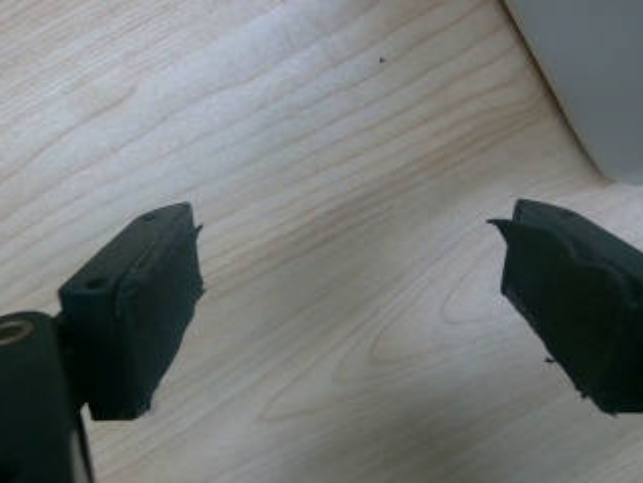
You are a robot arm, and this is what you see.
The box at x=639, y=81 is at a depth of 12.0 centimetres.
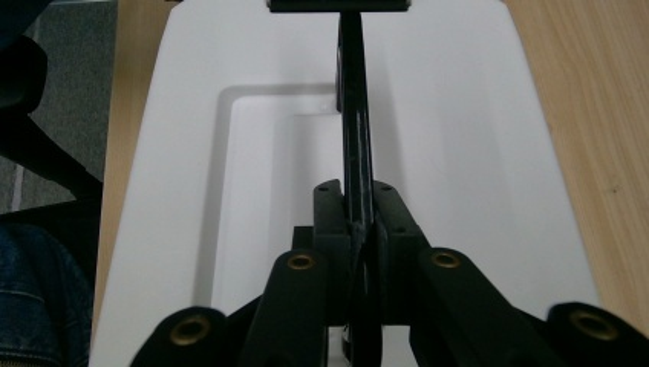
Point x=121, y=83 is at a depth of 34.3 centimetres.
